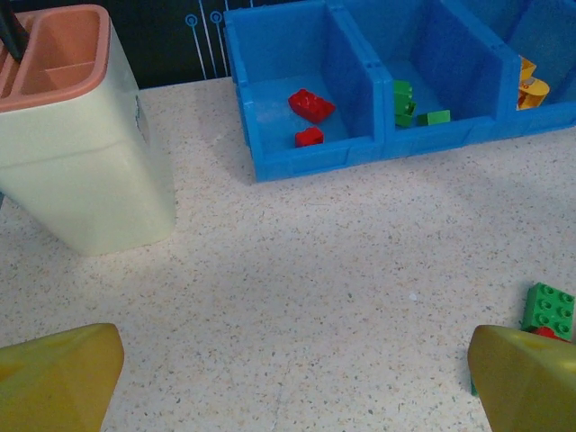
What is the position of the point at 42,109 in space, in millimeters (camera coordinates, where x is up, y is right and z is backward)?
(71, -165, -233)

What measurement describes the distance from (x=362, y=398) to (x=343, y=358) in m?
0.036

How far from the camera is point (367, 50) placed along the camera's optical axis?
0.407 m

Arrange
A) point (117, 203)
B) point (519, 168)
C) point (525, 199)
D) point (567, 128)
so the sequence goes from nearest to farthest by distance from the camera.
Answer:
point (117, 203) → point (525, 199) → point (519, 168) → point (567, 128)

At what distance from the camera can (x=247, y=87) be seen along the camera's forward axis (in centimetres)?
37.6

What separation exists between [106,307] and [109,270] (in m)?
0.043

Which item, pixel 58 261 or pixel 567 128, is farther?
pixel 567 128

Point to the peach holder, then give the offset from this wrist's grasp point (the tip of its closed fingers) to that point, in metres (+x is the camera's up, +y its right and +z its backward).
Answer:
(82, 153), offset (0.083, -0.162, -0.178)

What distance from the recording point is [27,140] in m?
0.249

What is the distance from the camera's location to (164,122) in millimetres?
516

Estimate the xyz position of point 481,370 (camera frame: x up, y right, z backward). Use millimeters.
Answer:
(-39, 49, -87)

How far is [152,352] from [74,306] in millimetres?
103

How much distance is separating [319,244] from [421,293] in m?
0.117

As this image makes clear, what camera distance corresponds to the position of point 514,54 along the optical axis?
392mm

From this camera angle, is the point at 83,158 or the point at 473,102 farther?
the point at 473,102

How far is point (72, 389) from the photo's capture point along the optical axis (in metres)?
0.075

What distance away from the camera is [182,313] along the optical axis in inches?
13.81

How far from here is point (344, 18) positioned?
45.4 centimetres
